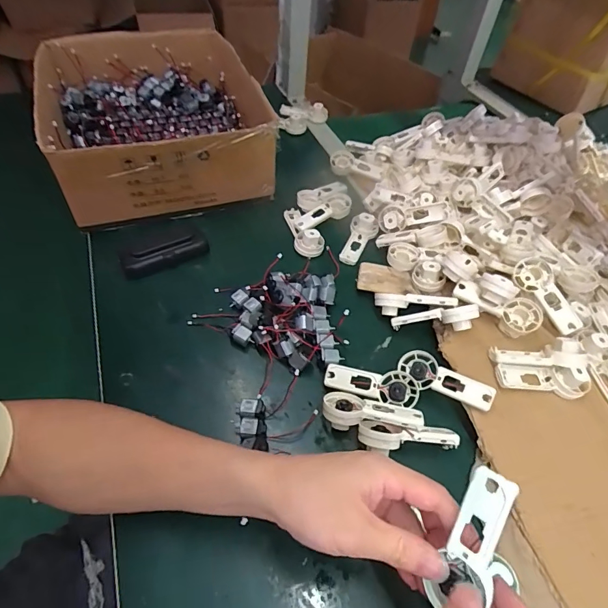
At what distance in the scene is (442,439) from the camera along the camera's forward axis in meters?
0.38

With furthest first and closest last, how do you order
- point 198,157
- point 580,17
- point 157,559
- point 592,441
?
1. point 580,17
2. point 198,157
3. point 592,441
4. point 157,559

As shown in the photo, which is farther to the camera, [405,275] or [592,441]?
[405,275]

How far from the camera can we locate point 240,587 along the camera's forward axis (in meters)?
0.32

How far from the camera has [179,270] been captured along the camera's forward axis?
530 millimetres

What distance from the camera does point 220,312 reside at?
19.20 inches

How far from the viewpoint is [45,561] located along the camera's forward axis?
0.44 m

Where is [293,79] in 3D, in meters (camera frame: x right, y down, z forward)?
(-0.023, -0.521, 0.950)

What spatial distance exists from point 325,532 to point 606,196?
655 mm

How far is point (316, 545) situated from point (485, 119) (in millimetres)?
720

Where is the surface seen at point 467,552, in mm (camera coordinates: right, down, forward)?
(97, 148, 244)

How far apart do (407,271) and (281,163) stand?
1.284 feet

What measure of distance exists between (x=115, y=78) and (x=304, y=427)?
0.70m

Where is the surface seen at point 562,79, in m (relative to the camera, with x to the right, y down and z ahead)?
(0.573, -0.498, 0.909)

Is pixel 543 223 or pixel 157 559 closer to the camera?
pixel 157 559

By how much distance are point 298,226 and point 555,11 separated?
31.23 inches

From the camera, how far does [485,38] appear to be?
3.106ft

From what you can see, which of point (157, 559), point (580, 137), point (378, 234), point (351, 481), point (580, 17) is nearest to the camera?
point (351, 481)

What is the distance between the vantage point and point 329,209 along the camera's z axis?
58.8 centimetres

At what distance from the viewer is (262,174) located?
58.0cm

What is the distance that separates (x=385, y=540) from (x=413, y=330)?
26.3cm

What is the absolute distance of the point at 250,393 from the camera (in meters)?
0.42

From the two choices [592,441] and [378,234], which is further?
[378,234]
